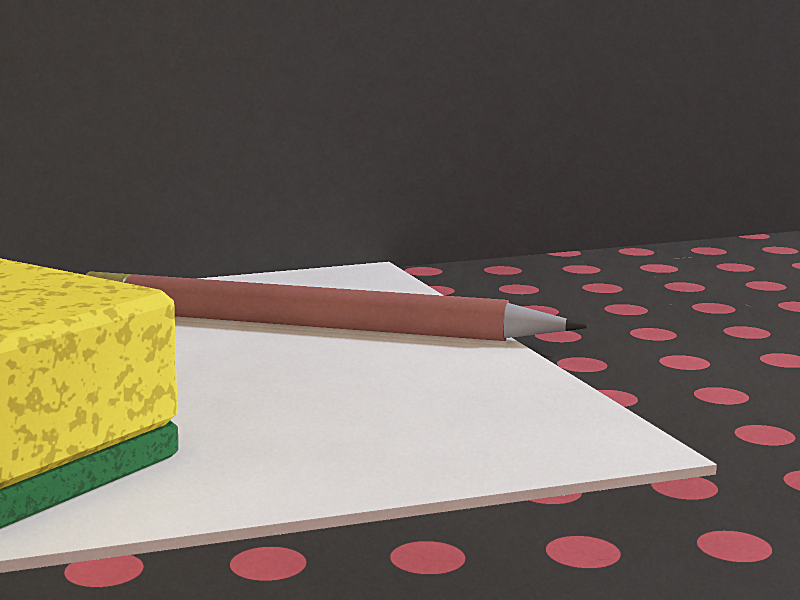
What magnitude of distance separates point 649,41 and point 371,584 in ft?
0.887

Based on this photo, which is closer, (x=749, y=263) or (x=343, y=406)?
(x=343, y=406)

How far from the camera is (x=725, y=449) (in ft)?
0.802

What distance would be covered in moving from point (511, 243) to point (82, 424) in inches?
8.64

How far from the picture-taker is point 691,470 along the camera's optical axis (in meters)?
0.230

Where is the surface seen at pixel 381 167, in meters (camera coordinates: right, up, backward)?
(-0.005, 0.039, -0.383)

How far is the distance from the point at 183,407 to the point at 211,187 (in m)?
0.117

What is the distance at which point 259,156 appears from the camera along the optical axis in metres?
0.366

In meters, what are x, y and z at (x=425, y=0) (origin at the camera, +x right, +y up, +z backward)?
(0.007, 0.088, -0.377)

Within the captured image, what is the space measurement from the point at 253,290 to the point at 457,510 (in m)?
0.118

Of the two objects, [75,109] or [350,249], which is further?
[350,249]

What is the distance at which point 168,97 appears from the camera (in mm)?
351

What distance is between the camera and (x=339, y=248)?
38.4cm

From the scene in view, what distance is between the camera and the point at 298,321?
31.5cm

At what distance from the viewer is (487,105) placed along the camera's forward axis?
394 mm

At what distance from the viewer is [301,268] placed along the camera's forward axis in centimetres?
38.0

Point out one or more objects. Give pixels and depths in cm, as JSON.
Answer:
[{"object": "pen", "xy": [350, 308], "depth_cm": 31.1}]

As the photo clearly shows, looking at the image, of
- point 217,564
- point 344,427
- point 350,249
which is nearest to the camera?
point 217,564
